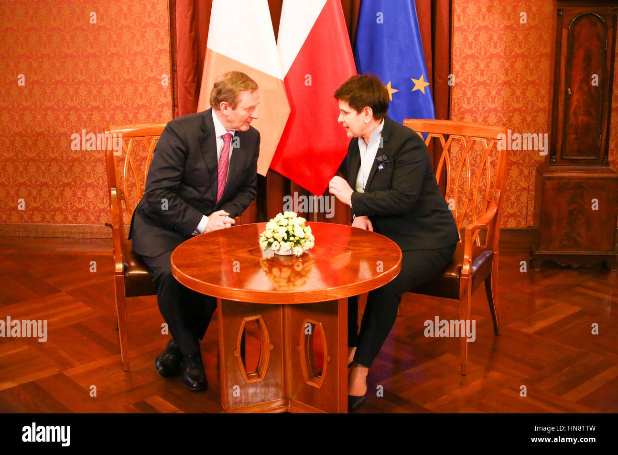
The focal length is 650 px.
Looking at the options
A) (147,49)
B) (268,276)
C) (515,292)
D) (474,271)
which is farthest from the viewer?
(147,49)

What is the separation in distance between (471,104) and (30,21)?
3.13 m

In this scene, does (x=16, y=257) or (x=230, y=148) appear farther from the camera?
(x=16, y=257)

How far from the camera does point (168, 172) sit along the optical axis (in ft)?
9.28

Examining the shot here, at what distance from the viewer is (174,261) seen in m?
2.35

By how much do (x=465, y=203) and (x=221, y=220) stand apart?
1.21m

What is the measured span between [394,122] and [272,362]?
3.84ft

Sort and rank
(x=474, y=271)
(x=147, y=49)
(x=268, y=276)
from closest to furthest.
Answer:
(x=268, y=276)
(x=474, y=271)
(x=147, y=49)

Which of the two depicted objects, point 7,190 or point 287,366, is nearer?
point 287,366

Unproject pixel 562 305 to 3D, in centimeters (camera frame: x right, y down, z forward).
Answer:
(140, 43, 357)

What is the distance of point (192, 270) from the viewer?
225cm

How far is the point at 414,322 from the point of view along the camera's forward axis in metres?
3.43

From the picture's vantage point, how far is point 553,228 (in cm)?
411

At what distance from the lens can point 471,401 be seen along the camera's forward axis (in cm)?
262

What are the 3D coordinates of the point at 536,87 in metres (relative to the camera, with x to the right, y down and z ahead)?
(1.54, -0.94, 4.38)

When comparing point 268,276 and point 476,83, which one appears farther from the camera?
point 476,83

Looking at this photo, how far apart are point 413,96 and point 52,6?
8.60ft

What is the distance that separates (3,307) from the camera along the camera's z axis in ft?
11.8

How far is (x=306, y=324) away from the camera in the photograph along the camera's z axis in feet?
7.86

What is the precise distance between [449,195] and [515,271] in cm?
107

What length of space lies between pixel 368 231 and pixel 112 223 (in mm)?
1152

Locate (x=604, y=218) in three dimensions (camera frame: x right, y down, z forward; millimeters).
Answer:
(1852, -54, 4071)
